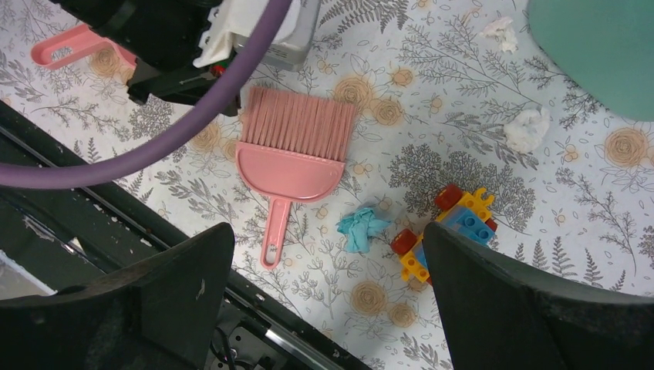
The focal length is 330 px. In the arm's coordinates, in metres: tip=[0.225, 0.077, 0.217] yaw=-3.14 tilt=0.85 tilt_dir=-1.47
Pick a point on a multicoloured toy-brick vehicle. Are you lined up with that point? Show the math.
Multicoloured toy-brick vehicle: at (466, 215)
Where the gripper would land, going straight down: (353, 199)
Error right in the picture ≈ 0.102 m
Error up in the picture ≈ -0.009 m
Picture right, in the arm's axes = (cos(yaw), sin(yaw)) = (cos(-3.14), sin(-3.14)) = (-1.000, -0.002)
Picture up, in the arm's axes = (-sin(yaw), cos(yaw)) = (0.002, -1.000)
Move = error right * picture right + error up * picture up = 0.102 * (-1.000, -0.002) + (-0.009) * (0.002, -1.000) = (-0.102, 0.009) m
New position = tip + move = (0.225, 0.077) + (-0.102, 0.009) = (0.123, 0.086) m
Distance to move = sqrt((-0.102)^2 + 0.009^2) = 0.102 m
Lined up (within 0.02 m)? 0.102 >= 0.02, so no
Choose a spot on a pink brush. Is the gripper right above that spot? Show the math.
Pink brush: at (291, 148)
Where the gripper would land, going straight down: (353, 199)
Error right in the picture ≈ -0.065 m
Error up in the picture ≈ 0.055 m
Picture right, in the arm's axes = (cos(yaw), sin(yaw)) = (cos(-3.14), sin(-3.14)) = (-1.000, -0.002)
Picture up, in the arm's axes = (-sin(yaw), cos(yaw)) = (0.002, -1.000)
Move = error right * picture right + error up * picture up = -0.065 * (-1.000, -0.002) + 0.055 * (0.002, -1.000) = (0.065, -0.055) m
New position = tip + move = (0.225, 0.077) + (0.065, -0.055) = (0.290, 0.022) m
Distance to move = sqrt(0.065^2 + (-0.055)^2) = 0.085 m
Lined up (within 0.02 m)? 0.085 >= 0.02, so no
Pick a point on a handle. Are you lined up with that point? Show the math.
Handle: at (280, 204)
Where the gripper would land, going straight down: (353, 199)
Error right in the picture ≈ -0.079 m
Error up in the picture ≈ -0.006 m
Picture right, in the arm's axes = (cos(yaw), sin(yaw)) = (cos(-3.14), sin(-3.14)) = (-1.000, -0.002)
Picture up, in the arm's axes = (-sin(yaw), cos(yaw)) = (0.002, -1.000)
Move = error right * picture right + error up * picture up = -0.079 * (-1.000, -0.002) + (-0.006) * (0.002, -1.000) = (0.079, 0.006) m
New position = tip + move = (0.225, 0.077) + (0.079, 0.006) = (0.304, 0.083) m
Distance to move = sqrt(0.079^2 + 0.006^2) = 0.079 m
Lined up (within 0.02 m)? 0.079 >= 0.02, so no
